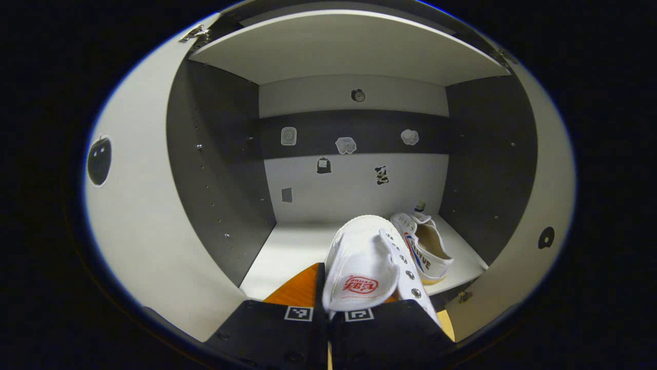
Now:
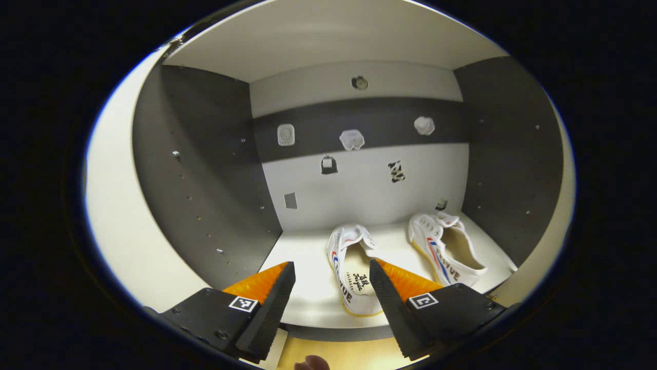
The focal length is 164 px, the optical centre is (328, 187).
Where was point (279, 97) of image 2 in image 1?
[285, 101]
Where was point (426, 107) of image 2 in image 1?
[414, 121]
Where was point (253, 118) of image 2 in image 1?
[260, 118]
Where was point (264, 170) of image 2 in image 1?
[265, 166]
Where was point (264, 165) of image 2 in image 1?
[265, 162]
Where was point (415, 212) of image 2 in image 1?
[395, 211]
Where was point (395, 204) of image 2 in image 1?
[379, 203]
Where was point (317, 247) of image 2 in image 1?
[308, 238]
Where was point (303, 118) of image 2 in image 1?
[305, 123]
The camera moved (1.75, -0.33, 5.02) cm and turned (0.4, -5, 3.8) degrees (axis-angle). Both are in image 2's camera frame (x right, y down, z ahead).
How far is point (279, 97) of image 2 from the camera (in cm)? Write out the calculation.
Match in image 1: (285, 101)
Lens distortion: too large to triangulate
Depth by eye ≈ 28.7 cm
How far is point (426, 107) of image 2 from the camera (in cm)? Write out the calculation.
Match in image 1: (414, 121)
Lens distortion: too large to triangulate
Depth by eye ≈ 26.5 cm
